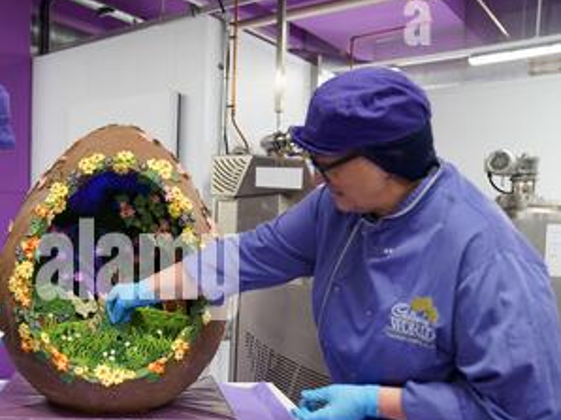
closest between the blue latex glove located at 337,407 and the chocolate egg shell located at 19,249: The blue latex glove.
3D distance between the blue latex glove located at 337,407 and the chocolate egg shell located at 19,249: 0.826 metres.
